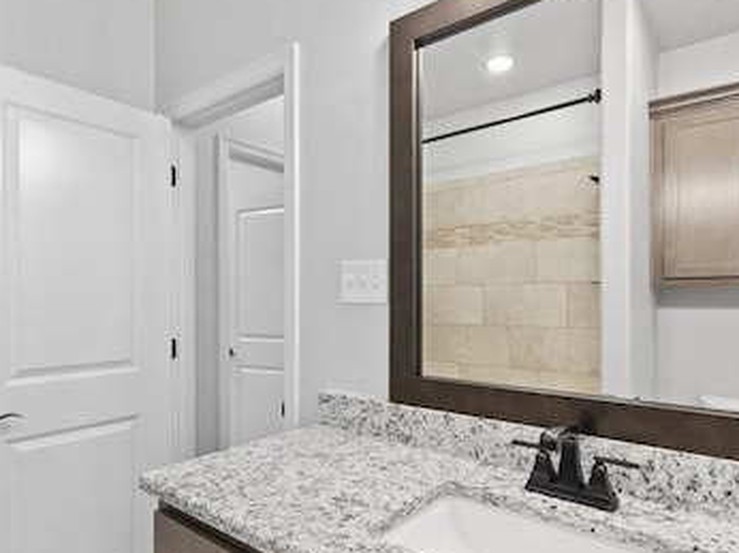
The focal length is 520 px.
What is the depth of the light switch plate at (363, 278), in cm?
142.2
